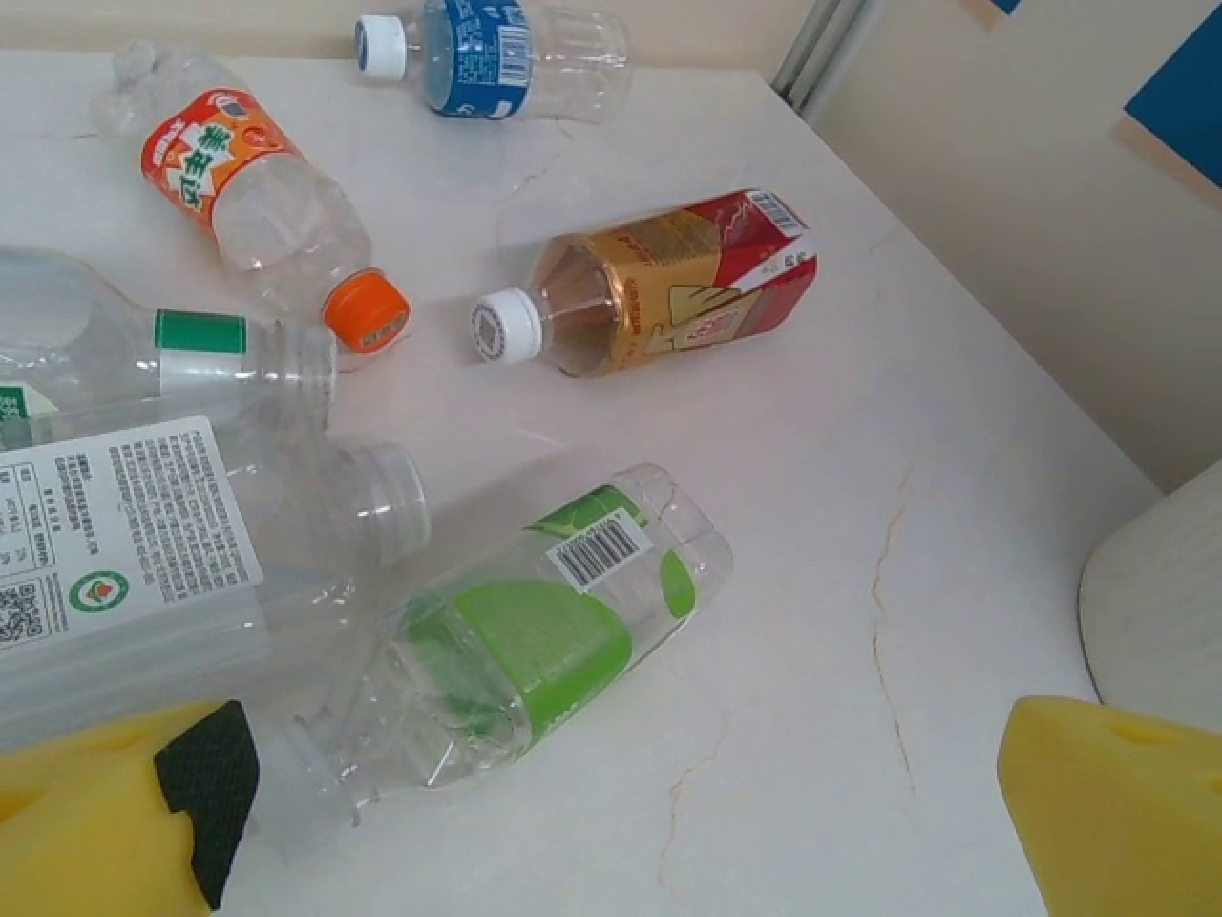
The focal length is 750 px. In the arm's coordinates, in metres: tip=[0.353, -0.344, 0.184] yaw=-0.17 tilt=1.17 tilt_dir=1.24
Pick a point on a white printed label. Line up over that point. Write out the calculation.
White printed label: at (144, 554)
Spot straight below the gripper: below the image
Offset right in the image ≈ -0.093 m
Offset up in the image ≈ 0.073 m
Image right, in the arm's axes = (cos(yaw), sin(yaw)) = (cos(-0.17), sin(-0.17)) = (0.986, -0.169)
Image up, in the arm's axes = (-sin(yaw), cos(yaw)) = (0.169, 0.986)
Move = offset right × image right + offset up × image up = -0.093 × (0.986, -0.169) + 0.073 × (0.169, 0.986) = (-0.079, 0.088) m
Target = tip + move = (0.353, -0.344) + (-0.079, 0.088) = (0.274, -0.256) m
Distance to move = √((-0.079)² + 0.088²) = 0.118 m
Lined up to begin with (within 0.02 m)? 0.118 ≥ 0.02, so no
